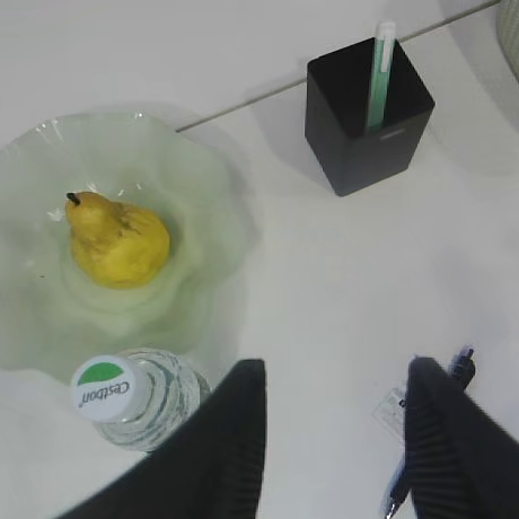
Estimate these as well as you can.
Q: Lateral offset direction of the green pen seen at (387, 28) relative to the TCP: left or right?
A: Right, judging by the image.
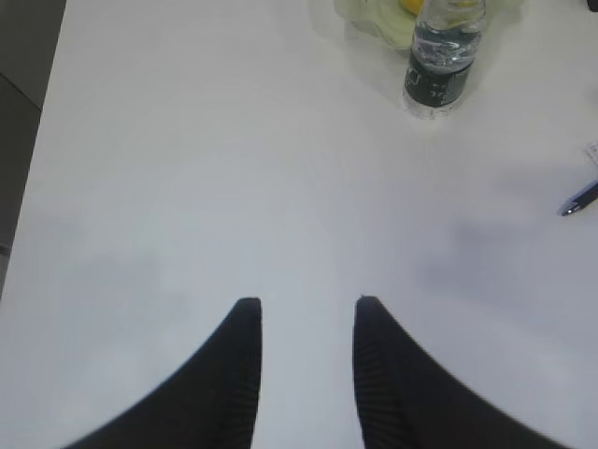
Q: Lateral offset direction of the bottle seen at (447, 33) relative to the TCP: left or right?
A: Right, judging by the image.
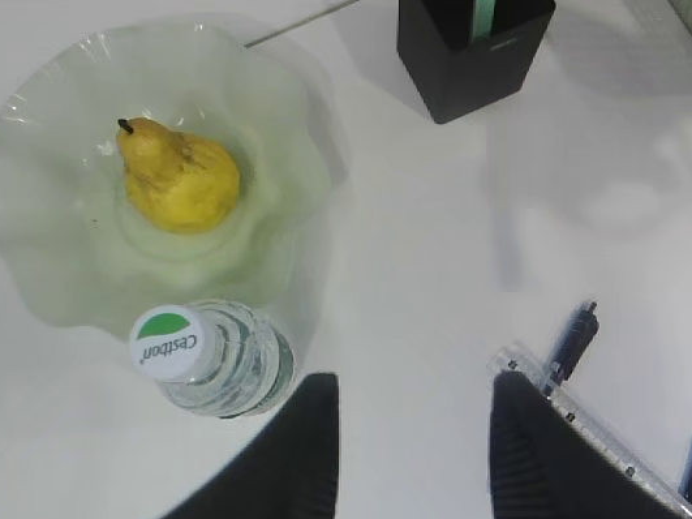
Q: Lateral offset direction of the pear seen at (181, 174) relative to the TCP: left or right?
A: Left, judging by the image.
